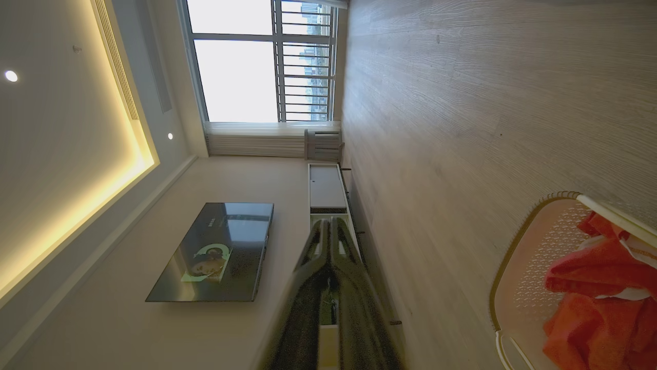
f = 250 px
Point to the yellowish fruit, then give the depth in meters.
I can't see the yellowish fruit here.

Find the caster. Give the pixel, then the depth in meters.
I can't spot any caster.

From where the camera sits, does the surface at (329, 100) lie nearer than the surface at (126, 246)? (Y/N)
N.

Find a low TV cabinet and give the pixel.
(326, 187)

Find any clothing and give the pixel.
(600, 288)

